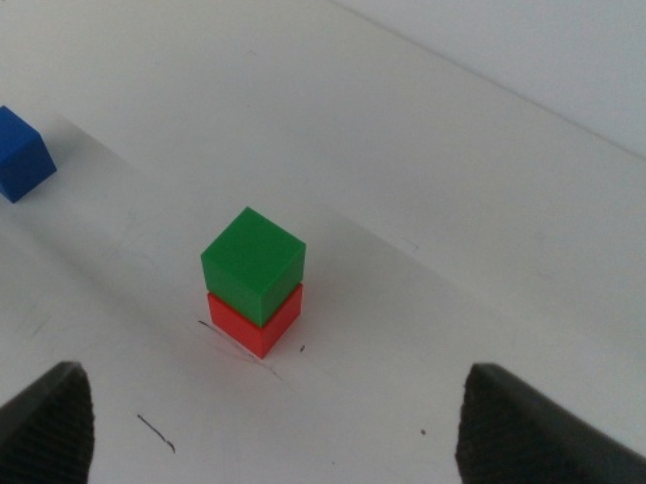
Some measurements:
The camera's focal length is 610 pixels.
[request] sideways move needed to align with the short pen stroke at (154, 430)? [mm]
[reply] Probably 74 millimeters to the left.
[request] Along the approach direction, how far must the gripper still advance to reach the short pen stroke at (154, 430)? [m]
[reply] The short pen stroke at (154, 430) is 0.269 meters ahead.
